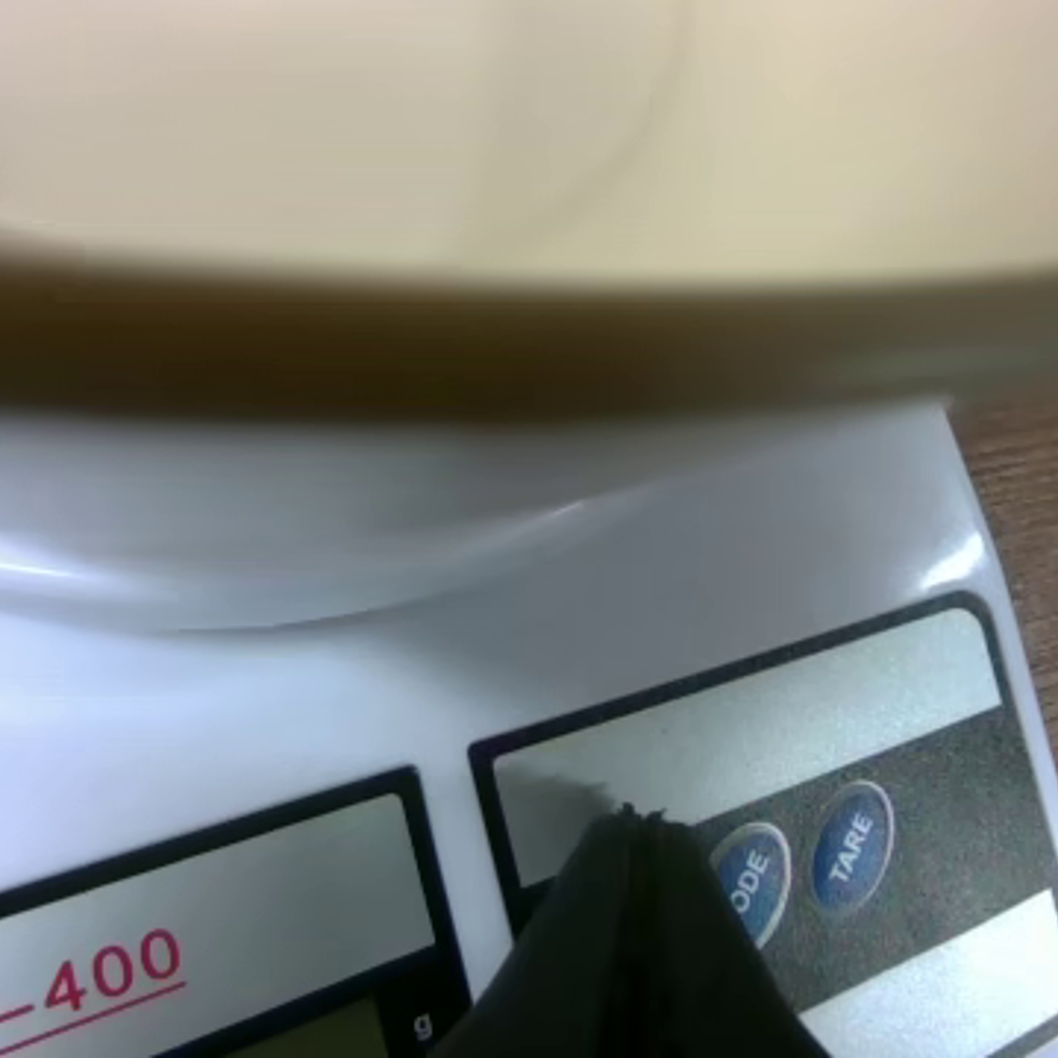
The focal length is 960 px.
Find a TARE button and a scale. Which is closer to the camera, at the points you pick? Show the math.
TARE button: pixel (862, 827), depth ≈ 10.9 cm
Scale: pixel (92, 841), depth ≈ 7.9 cm
Compare the depths: 7.9 < 10.9
Answer: scale
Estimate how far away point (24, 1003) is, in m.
0.076
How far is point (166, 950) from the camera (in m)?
0.080
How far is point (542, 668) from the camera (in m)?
0.097
